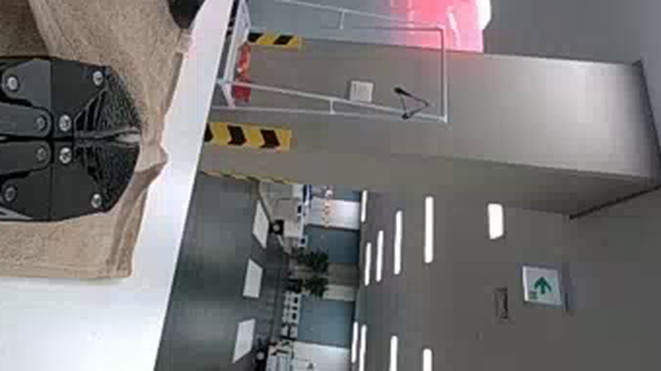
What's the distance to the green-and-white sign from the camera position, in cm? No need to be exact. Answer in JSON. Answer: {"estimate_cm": 280}
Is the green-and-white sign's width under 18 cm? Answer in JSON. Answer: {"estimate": false}
